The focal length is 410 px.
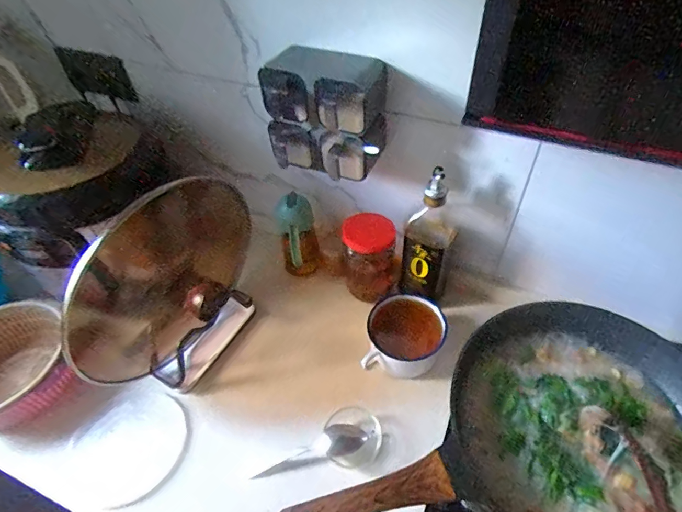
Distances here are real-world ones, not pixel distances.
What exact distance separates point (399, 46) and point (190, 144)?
50.0 cm

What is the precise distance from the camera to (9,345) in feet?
2.675

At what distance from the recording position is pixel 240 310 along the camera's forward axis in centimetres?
79.6

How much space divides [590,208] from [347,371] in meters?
0.511

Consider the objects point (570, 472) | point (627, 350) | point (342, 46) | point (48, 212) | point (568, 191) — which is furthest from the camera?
point (342, 46)

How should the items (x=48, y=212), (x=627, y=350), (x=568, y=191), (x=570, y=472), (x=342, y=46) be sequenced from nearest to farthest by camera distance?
(x=570, y=472) < (x=627, y=350) < (x=568, y=191) < (x=48, y=212) < (x=342, y=46)

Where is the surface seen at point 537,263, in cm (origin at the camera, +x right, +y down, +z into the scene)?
(36.5, 1.3, 72.8)

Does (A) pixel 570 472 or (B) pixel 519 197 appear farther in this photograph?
(B) pixel 519 197

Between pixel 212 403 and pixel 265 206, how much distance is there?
1.198 ft

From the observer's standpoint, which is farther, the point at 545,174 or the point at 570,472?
the point at 545,174

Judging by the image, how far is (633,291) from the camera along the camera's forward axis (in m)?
0.698

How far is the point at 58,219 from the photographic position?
737 mm

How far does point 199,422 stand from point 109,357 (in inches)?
7.21

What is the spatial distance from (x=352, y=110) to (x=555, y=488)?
1.812 ft

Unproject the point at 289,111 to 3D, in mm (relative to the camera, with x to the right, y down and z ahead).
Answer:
(-76, -216, 614)

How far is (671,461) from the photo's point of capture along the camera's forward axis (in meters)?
0.494

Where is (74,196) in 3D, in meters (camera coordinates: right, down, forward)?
(-0.439, -0.099, 0.708)

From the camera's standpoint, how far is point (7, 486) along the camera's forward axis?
638 mm

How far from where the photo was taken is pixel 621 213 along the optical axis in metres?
0.662

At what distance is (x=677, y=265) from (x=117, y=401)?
0.987 metres

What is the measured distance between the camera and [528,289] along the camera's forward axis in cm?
75.1

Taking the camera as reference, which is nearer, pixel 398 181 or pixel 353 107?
pixel 353 107

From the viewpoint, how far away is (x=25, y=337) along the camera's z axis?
0.816 metres
